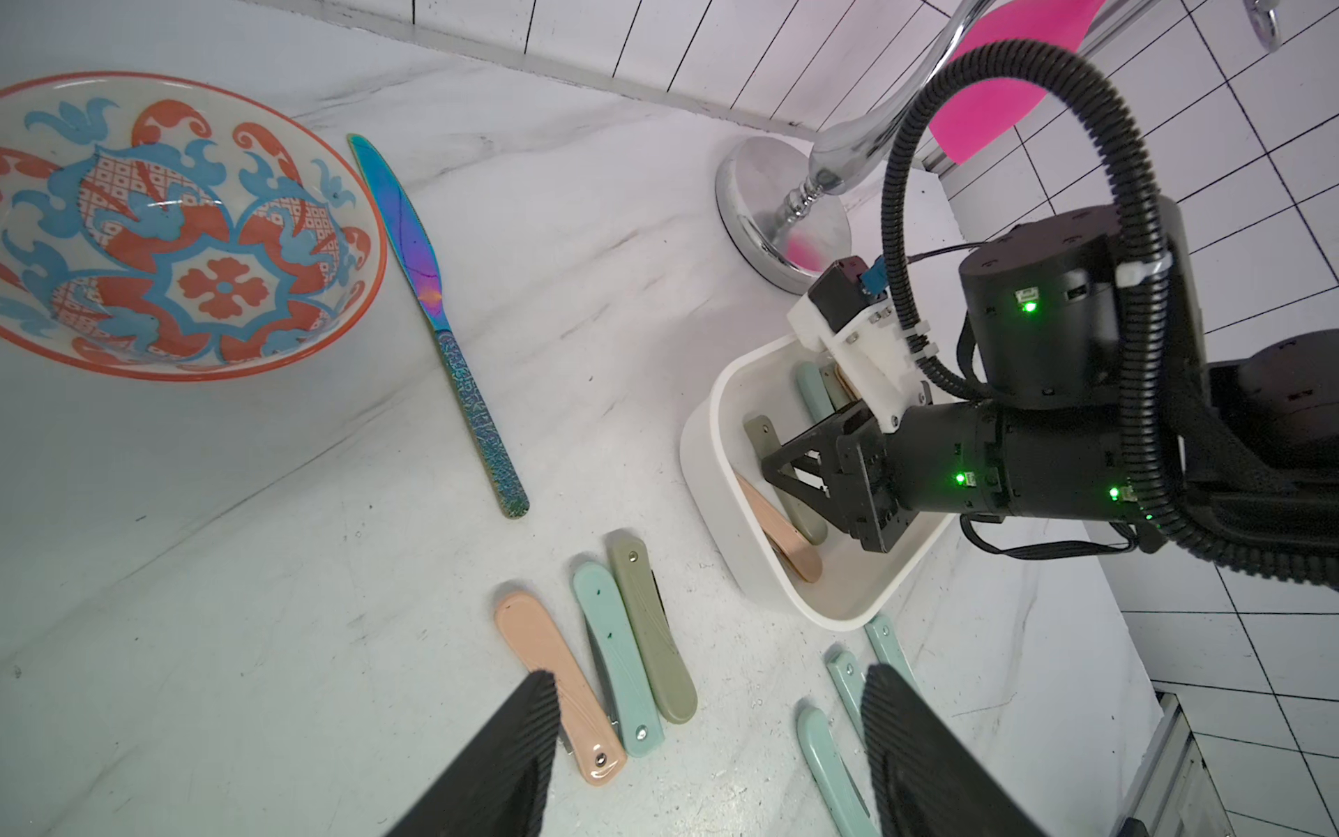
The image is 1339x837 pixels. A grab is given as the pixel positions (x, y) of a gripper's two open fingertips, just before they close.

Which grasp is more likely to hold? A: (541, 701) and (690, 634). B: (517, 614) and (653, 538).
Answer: A

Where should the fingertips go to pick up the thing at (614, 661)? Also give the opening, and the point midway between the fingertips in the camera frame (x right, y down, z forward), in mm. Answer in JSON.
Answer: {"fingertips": [[543, 695], [680, 611]], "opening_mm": 86, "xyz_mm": [-41, 118, 258]}

